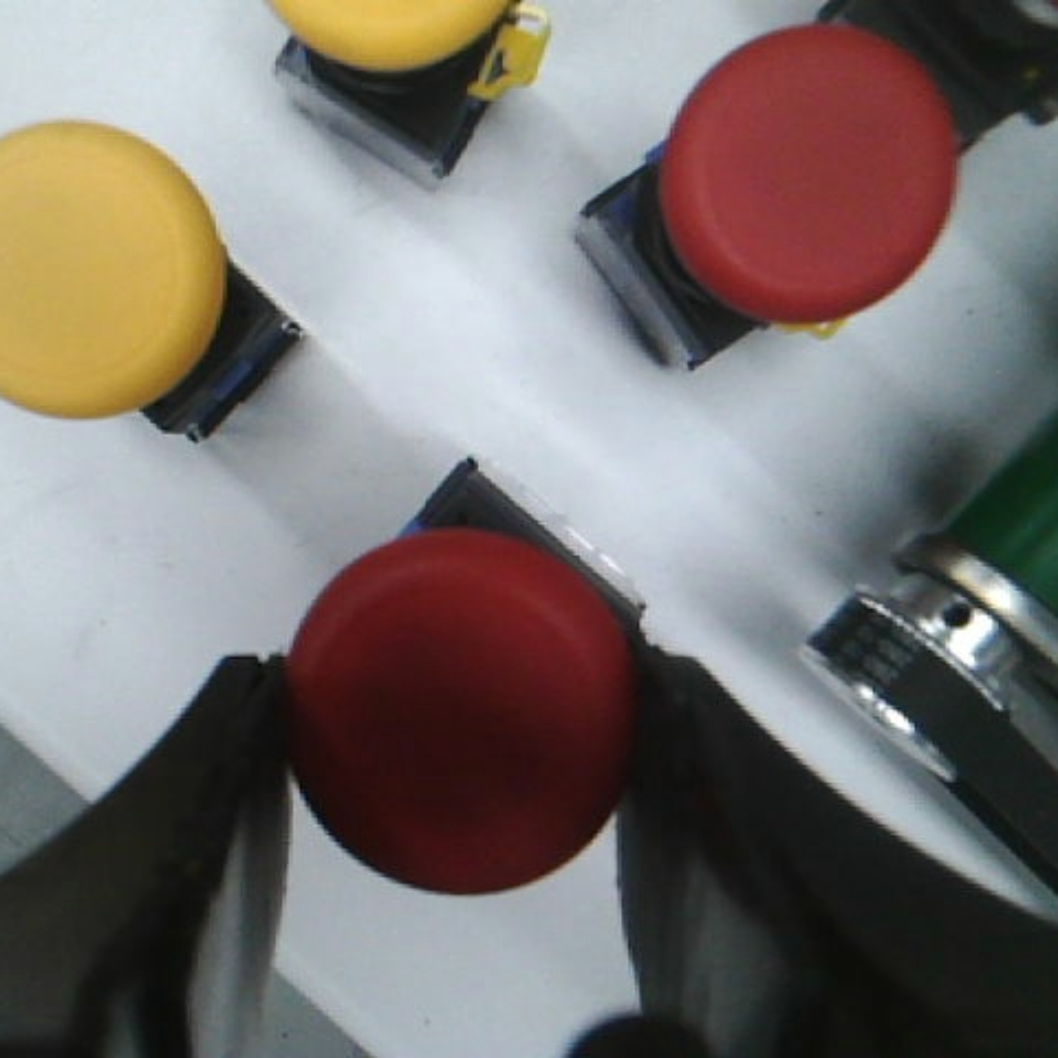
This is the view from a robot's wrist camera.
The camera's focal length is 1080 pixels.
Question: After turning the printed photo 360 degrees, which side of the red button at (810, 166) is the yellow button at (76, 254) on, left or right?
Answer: Left

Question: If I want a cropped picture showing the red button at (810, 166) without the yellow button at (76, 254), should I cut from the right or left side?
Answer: Left

